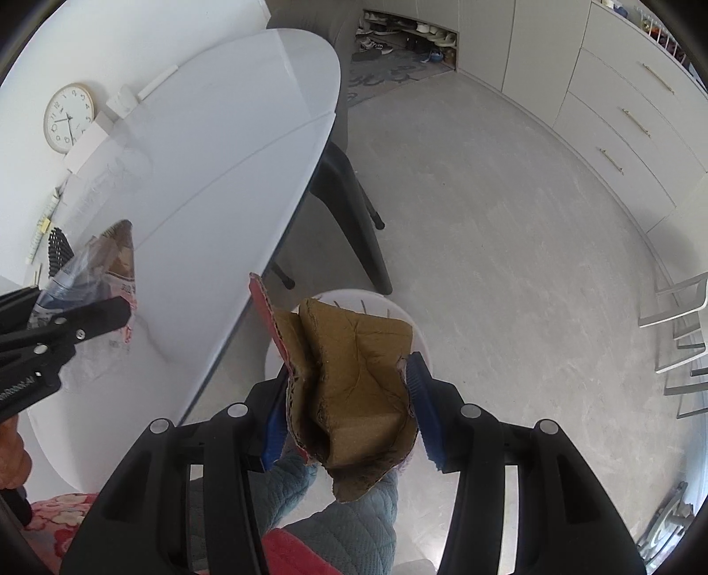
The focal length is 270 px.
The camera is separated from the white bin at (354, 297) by 17.2in.
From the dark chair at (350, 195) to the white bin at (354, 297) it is 6.5in.
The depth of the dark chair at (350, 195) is 16.5in.
